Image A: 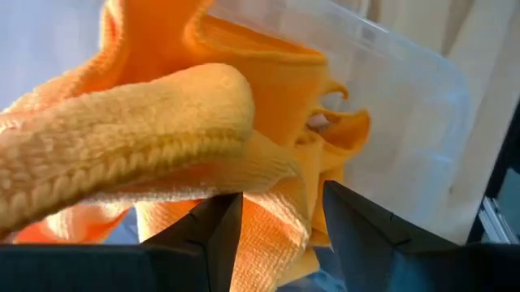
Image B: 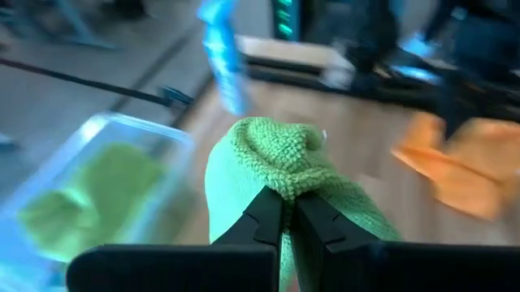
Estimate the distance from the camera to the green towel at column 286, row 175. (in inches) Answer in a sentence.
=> The depth of the green towel at column 286, row 175 is 3.7 in.
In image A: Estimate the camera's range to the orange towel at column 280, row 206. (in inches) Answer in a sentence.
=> The orange towel at column 280, row 206 appears at a camera distance of 4.3 in.
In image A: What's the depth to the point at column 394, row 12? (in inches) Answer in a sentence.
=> The range from the camera to the point at column 394, row 12 is 11.5 in.
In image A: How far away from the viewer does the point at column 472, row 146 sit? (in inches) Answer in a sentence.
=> The z-distance from the camera to the point at column 472, row 146 is 13.1 in.
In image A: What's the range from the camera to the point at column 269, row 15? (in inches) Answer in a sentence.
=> Relative to the camera, the point at column 269, row 15 sits at a depth of 10.7 in.
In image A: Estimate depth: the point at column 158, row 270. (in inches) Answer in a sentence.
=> Along the camera's viewing axis, the point at column 158, row 270 is 1.4 in out.
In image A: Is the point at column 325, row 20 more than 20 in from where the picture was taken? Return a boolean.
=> False
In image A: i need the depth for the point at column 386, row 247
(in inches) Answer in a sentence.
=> The distance between the lens and the point at column 386, row 247 is 2.4 in.
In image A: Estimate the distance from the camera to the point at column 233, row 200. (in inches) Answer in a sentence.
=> The estimated depth of the point at column 233, row 200 from the camera is 3.4 in.
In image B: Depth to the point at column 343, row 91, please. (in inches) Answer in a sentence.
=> From the look of it, the point at column 343, row 91 is 24.1 in from the camera.
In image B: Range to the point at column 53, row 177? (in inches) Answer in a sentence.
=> The depth of the point at column 53, row 177 is 14.9 in.
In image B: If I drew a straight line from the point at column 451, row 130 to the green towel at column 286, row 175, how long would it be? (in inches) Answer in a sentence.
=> Measured point to point, the point at column 451, row 130 and the green towel at column 286, row 175 are 11.4 in apart.
